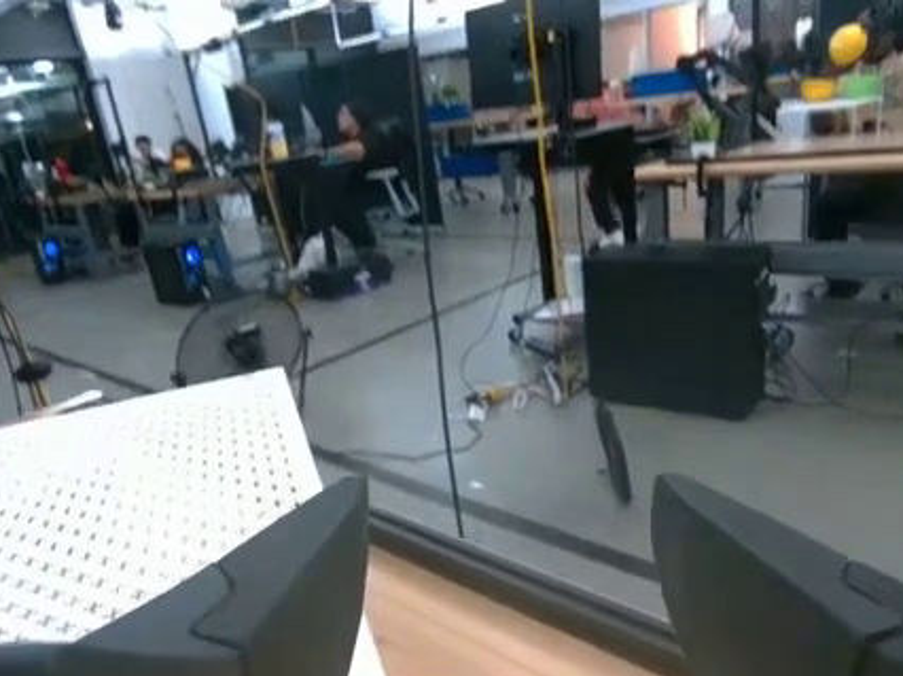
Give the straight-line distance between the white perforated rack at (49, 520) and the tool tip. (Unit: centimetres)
approx. 28.8 cm

